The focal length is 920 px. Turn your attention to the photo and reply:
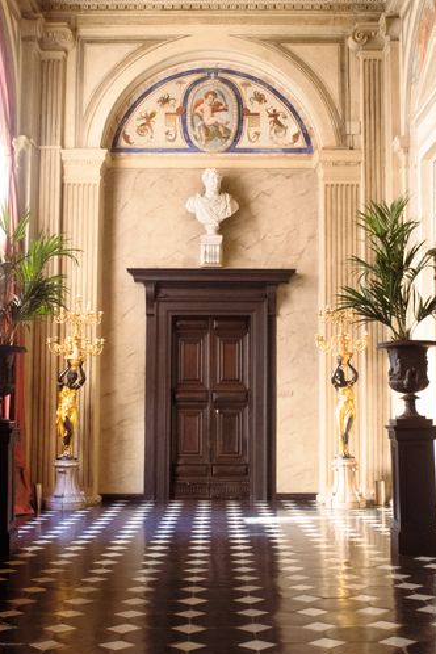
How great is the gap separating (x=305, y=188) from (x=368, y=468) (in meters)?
3.59

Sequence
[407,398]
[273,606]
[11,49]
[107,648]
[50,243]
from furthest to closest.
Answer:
[11,49] → [50,243] → [407,398] → [273,606] → [107,648]

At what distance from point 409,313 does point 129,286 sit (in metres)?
3.66

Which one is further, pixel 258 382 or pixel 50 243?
pixel 258 382

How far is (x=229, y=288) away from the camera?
11.5 meters

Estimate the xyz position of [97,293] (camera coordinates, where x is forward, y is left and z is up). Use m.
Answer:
(11.26, 1.47, 0.41)

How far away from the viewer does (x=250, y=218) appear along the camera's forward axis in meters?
11.6

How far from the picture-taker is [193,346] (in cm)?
1161

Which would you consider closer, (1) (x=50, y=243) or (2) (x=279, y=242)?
(1) (x=50, y=243)

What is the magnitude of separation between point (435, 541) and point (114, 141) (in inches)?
274

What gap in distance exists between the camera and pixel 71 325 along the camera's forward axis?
10832mm

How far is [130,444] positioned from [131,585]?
5666mm

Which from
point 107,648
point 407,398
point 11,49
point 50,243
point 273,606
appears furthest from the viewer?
point 11,49

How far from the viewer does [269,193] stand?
1169 centimetres

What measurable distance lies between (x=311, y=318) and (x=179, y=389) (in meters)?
1.88

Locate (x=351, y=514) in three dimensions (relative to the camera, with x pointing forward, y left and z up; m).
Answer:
(9.86, -1.42, -2.00)

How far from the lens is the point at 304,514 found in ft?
32.4

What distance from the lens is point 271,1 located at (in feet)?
37.8

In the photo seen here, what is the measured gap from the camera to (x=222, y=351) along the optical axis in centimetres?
1159

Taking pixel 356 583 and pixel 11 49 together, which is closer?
pixel 356 583

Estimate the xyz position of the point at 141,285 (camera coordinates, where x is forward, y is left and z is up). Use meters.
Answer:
(11.54, 0.96, 0.52)

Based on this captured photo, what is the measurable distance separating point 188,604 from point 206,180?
23.6ft

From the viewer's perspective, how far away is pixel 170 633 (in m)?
4.49
